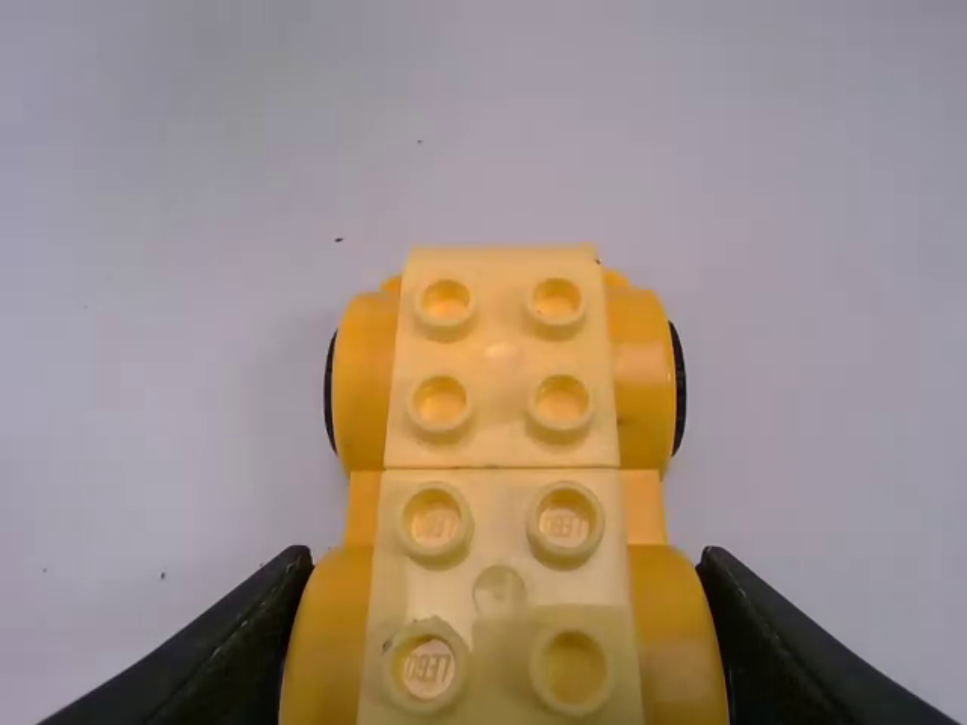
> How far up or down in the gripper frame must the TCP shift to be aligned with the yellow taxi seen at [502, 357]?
Up: 3.7 cm.
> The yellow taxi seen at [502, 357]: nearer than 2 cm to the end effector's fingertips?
No.
